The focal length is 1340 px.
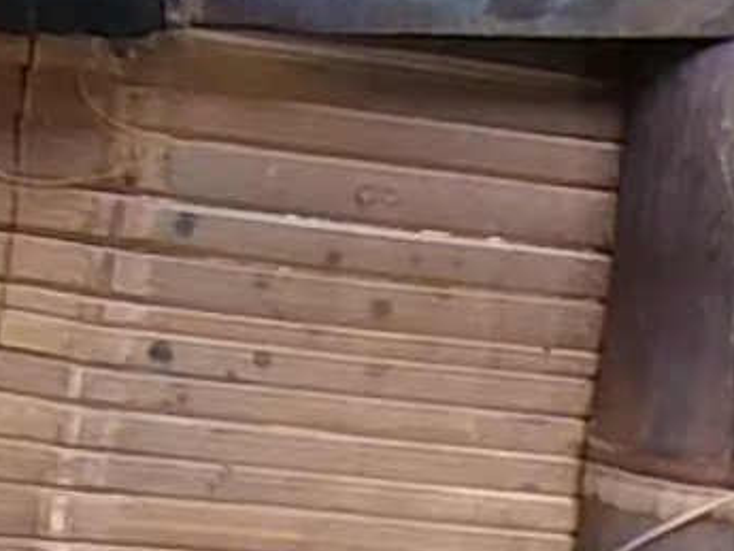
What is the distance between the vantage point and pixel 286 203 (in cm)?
41.4

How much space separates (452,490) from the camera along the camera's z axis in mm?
416

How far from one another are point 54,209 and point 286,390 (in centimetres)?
8.7

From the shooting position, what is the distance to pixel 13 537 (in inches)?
15.89

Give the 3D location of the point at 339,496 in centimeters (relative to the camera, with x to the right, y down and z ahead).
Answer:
(-0.8, 6.8, 41.3)

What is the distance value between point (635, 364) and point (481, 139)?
8.6cm

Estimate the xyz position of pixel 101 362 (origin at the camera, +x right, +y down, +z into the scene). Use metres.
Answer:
(-0.079, 0.026, 0.410)

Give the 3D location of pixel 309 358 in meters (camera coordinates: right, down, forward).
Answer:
(-0.017, 0.026, 0.415)

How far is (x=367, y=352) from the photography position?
41.7cm

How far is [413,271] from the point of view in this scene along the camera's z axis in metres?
0.42

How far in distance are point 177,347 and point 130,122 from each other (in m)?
0.07

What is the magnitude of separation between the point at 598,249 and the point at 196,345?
0.13 metres

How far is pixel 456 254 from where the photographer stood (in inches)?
16.57

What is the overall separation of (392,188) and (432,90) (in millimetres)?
34

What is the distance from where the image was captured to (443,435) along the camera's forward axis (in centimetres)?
41.9

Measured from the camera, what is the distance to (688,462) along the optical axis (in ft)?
1.30

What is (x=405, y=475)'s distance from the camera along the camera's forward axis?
41.5cm

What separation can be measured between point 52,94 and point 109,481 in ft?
0.38
